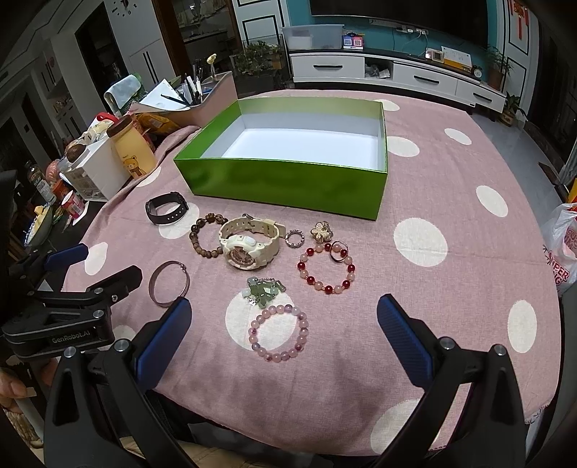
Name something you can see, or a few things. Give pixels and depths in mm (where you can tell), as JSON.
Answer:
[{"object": "jade charm", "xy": [263, 289], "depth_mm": 214}, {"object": "pink bead bracelet", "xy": [278, 332]}, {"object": "plastic bag", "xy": [562, 248]}, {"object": "red bead bracelet", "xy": [326, 268]}, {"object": "small ring", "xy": [294, 238]}, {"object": "cream watch", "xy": [249, 245], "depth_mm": 213}]

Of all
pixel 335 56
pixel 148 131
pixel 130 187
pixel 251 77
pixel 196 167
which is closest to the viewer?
pixel 196 167

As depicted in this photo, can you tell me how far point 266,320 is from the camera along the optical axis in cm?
20.4

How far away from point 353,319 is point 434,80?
6.642ft

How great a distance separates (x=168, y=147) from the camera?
432mm

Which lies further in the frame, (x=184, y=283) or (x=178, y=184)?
(x=178, y=184)

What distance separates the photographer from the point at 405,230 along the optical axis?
0.238m

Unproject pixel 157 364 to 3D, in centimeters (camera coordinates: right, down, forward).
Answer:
(-5.2, 5.2, 6.7)

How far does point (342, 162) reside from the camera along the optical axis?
0.320m

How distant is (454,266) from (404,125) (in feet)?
1.069

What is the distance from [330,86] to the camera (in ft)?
5.152

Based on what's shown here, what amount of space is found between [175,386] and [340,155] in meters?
0.384

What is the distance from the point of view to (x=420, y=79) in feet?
4.034

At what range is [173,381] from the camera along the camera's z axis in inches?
6.74

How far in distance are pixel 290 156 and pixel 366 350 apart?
299mm

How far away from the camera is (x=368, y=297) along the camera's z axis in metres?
0.201

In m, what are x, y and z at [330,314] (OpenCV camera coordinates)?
(0.042, 0.076, 0.199)

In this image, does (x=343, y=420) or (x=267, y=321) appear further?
(x=267, y=321)
